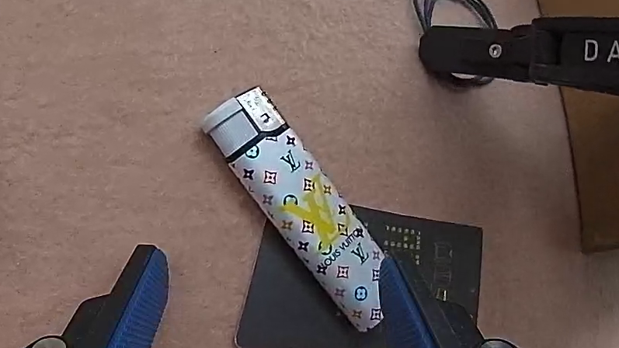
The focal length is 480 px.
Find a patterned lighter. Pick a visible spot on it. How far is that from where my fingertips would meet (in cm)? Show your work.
Where the fingertips would meet: pixel (273, 254), depth: about 13.1 cm
Patterned lighter: pixel (260, 144), depth: about 13.6 cm
Ahead = object depth - fingertip depth = 13.6 - 13.1 = 0.5 cm
Right of the fingertips: about -0.4 cm
Down from the fingertips: about -3.1 cm
Straight-line distance = sqrt(ahead^2 + right^2 + down^2) = sqrt(0.5^2 + (-0.4)^2 + (-3.1)^2) = 3.2 cm
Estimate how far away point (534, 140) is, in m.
0.215
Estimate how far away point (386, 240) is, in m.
0.158
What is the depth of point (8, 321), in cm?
10.2
